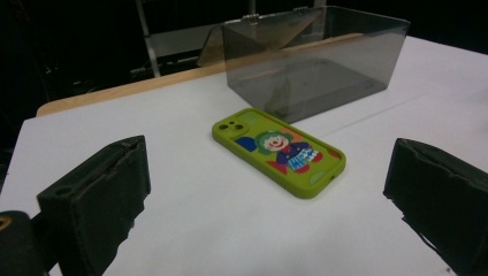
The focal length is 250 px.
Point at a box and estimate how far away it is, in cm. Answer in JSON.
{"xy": [311, 55], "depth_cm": 28.3}
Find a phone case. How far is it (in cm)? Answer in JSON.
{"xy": [298, 161], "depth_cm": 25.8}
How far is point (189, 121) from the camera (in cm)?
34.5
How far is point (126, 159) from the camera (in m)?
0.075
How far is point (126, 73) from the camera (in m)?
1.550
